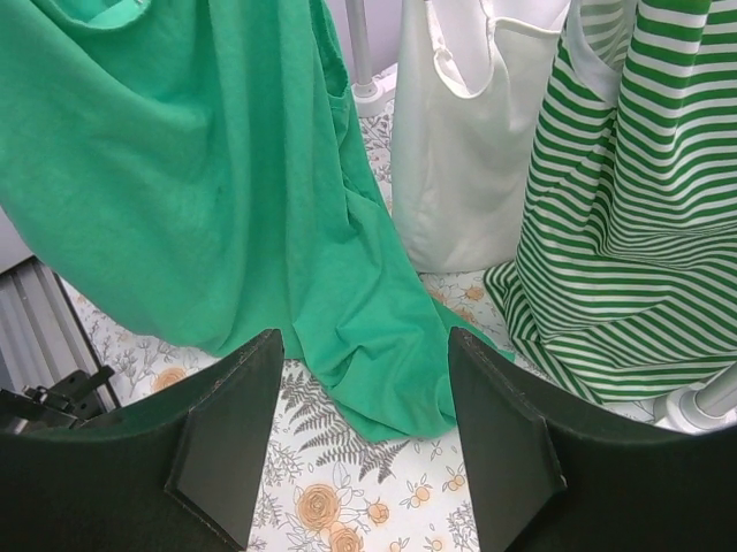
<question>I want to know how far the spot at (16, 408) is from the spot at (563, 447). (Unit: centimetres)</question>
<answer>Around 42.8 centimetres.</answer>
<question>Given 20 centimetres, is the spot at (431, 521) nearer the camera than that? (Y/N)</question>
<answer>N</answer>
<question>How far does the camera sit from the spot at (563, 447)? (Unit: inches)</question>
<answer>Looks like 2.4 inches.</answer>
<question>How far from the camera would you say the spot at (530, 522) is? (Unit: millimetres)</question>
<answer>The depth is 74 millimetres.</answer>
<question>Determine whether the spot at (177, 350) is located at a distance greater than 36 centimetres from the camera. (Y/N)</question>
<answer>Y</answer>
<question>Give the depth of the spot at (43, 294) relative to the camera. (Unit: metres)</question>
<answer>About 0.592 metres.</answer>
